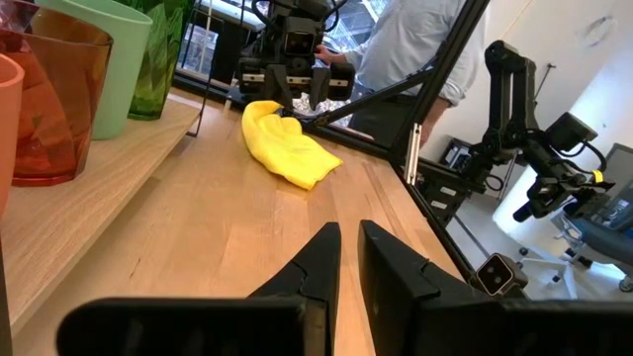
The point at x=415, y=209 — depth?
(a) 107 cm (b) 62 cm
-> b
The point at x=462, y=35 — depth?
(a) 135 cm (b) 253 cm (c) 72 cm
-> c
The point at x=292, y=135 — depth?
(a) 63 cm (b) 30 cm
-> a
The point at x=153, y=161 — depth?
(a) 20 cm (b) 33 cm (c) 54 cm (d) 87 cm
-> b
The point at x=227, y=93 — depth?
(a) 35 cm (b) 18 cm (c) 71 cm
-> c
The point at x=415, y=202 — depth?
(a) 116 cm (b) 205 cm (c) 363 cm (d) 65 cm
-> d
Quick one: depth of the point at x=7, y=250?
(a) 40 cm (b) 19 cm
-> b
